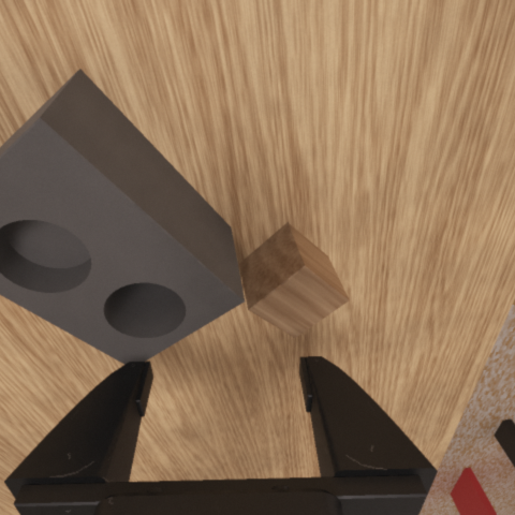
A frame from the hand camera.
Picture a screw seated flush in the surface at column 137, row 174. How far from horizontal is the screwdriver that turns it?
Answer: 0 degrees
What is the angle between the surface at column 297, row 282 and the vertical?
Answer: 90 degrees
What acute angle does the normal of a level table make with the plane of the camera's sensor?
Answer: 50 degrees
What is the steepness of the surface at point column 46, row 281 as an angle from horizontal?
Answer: 90 degrees
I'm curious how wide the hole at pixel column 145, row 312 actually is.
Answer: 3.0 centimeters
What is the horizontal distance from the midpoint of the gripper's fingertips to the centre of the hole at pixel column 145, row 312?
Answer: 4.1 centimeters
